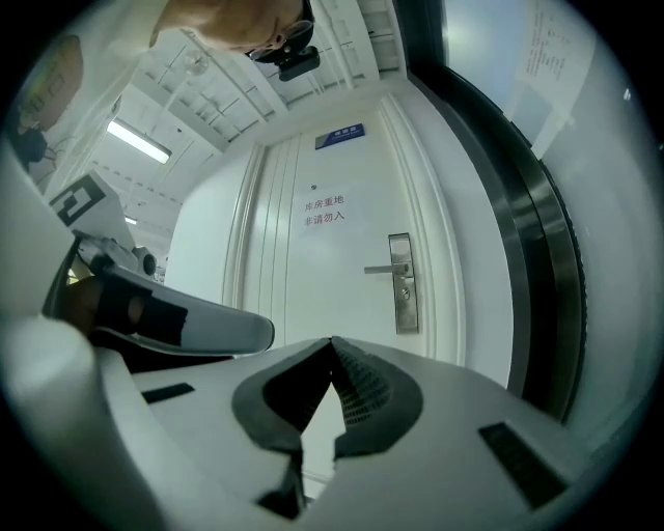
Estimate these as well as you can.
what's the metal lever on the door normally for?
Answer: it's normally pushed down to unlatch and open the door.
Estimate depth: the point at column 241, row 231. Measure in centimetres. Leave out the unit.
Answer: 79.9
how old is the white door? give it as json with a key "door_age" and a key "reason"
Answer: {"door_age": null, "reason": "can't tell the door's age from a photo"}
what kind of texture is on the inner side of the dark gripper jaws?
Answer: it has a grid-like texture of small bumps or ridges.
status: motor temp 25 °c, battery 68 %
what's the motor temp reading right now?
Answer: 25 °c
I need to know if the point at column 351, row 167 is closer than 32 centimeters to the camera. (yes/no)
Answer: no
